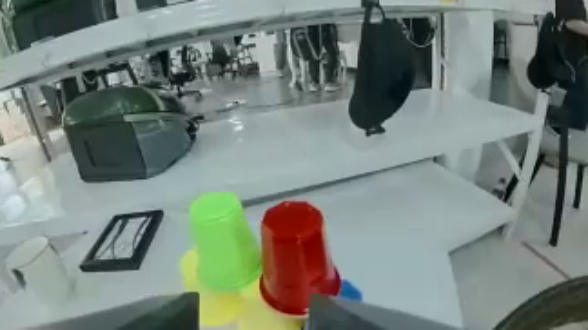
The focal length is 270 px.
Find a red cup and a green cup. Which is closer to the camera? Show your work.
Red cup: pixel (294, 251), depth ≈ 19.2 cm
Green cup: pixel (225, 245), depth ≈ 23.6 cm
Comparison: 19.2 < 23.6
Answer: red cup
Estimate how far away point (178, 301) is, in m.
0.101
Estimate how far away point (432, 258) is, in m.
0.312
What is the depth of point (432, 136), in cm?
72.3
